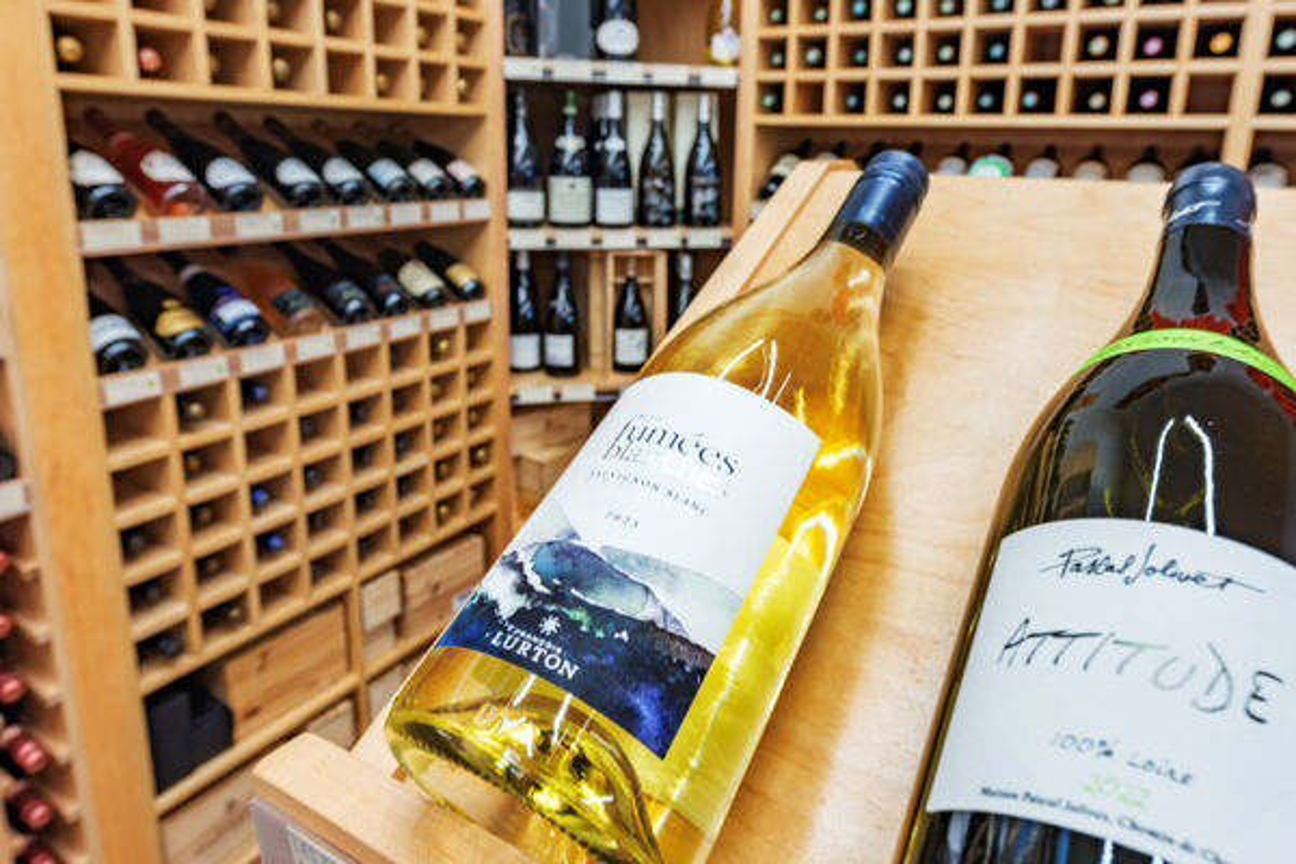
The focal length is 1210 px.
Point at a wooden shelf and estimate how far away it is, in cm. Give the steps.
Position in the image: (273, 225)
Edges: (83, 238), (489, 212)
Span in pixels = √((489 - 83)² + (238 - 212)²) = 407 px
Actual span ≈ 83.0 cm
Depth = focal length × actual span / span in pixels = 1210 × 83.0 / 407 = 246.8 cm
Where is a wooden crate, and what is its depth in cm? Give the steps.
Position in the image: (284, 670)
Edges: (230, 709), (344, 625)
Span in pixels = √((344 - 230)² + (709 - 625)²) = 142 px
Actual span ≈ 32.9 cm
Depth = focal length × actual span / span in pixels = 1210 × 32.9 / 142 = 280.3 cm
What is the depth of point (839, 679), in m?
1.034
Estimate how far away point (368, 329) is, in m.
2.799
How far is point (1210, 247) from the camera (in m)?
1.073
